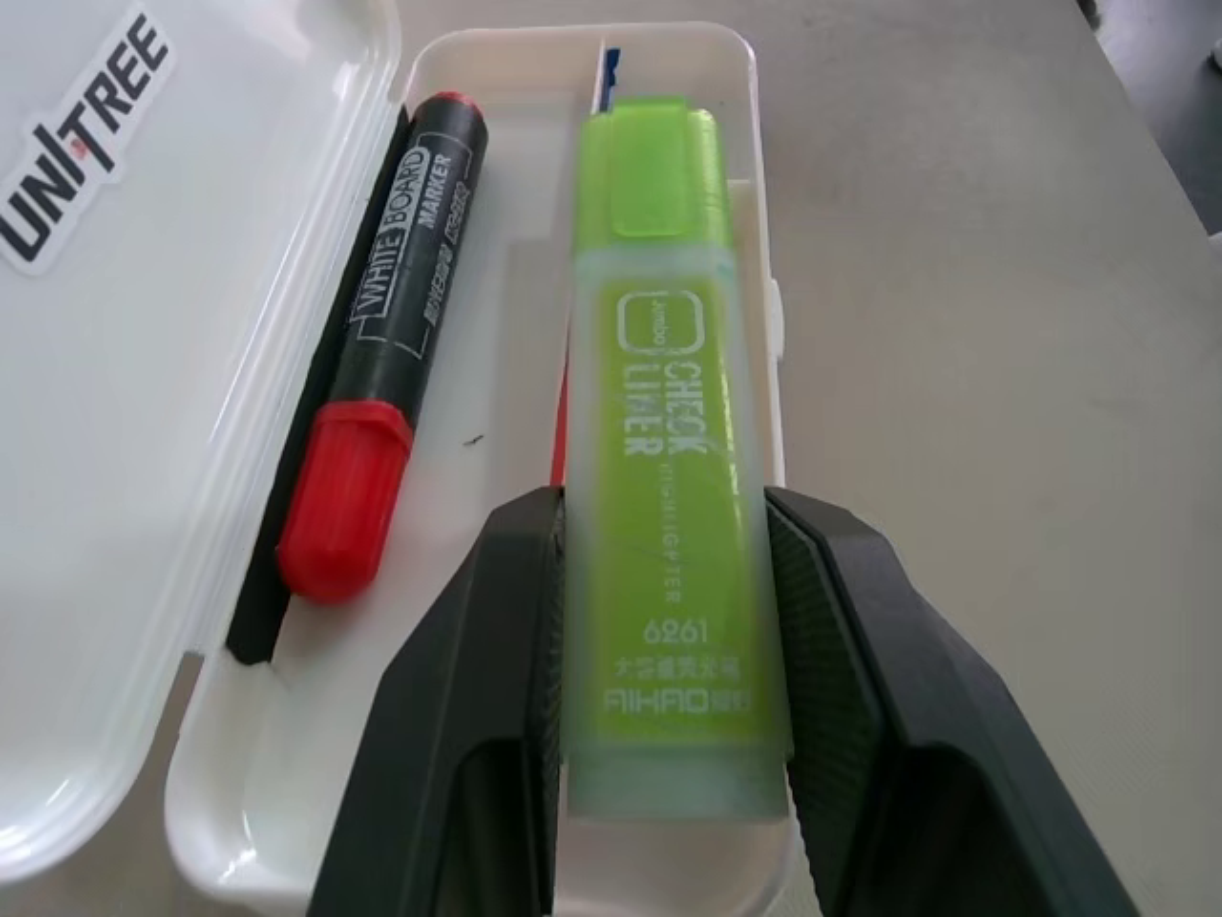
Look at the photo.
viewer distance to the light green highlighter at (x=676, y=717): 0.078 meters
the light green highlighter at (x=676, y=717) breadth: 0.023 meters
